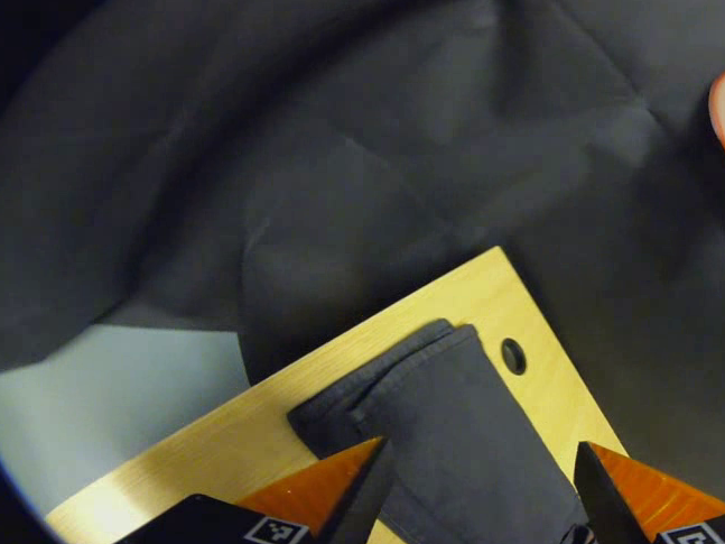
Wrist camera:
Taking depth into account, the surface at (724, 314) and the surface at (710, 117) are 342 millimetres apart.
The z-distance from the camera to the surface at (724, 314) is 313 millimetres.
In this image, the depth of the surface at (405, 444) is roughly 304 millimetres.
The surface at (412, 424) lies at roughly 322 millimetres from the camera.
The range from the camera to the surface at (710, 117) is 273 millimetres.
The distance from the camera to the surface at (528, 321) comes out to 551 millimetres.
